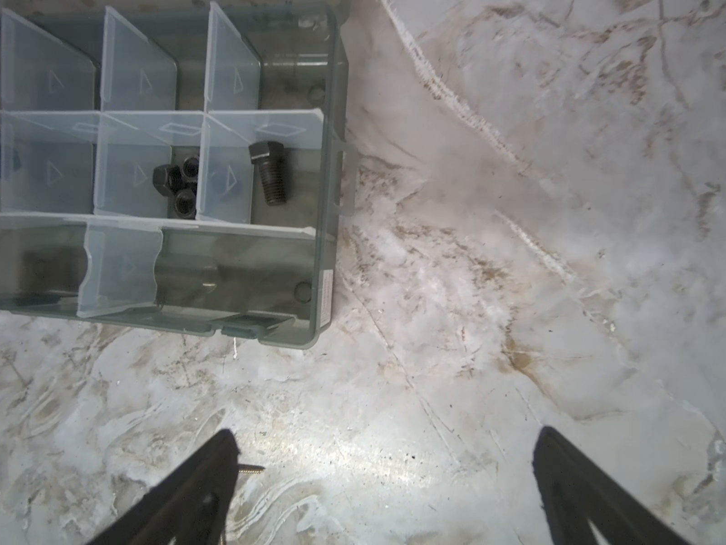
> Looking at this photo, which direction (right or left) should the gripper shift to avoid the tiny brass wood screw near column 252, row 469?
right
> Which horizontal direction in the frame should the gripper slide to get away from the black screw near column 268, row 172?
right
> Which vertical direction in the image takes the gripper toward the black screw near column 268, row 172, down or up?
up
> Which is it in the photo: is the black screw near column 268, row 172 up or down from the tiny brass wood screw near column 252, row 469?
up
